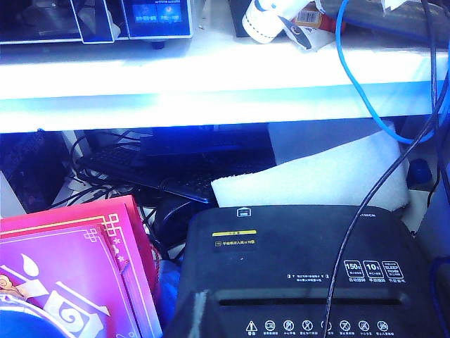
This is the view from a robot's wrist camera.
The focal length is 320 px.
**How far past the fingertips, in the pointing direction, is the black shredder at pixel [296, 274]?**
about 22.4 cm

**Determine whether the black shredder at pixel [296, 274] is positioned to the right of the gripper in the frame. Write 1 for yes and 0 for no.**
1

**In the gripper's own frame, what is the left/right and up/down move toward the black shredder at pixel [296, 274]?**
right 9.2 cm and down 25.6 cm

